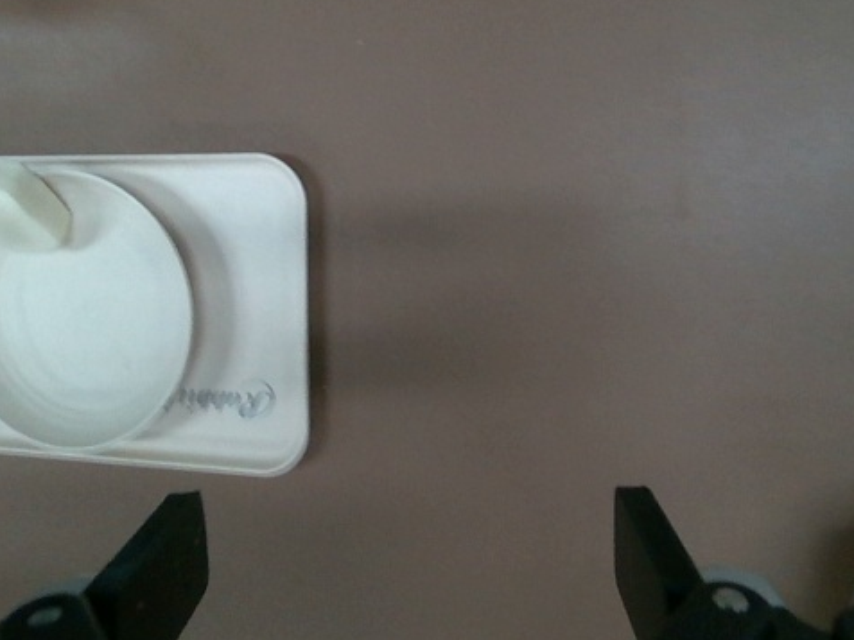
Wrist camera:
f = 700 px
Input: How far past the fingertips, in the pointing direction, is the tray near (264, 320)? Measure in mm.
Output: 316
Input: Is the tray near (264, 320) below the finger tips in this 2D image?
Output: no
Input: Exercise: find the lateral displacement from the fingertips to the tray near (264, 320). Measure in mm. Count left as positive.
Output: +119
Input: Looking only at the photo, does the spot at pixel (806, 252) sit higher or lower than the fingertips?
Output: higher
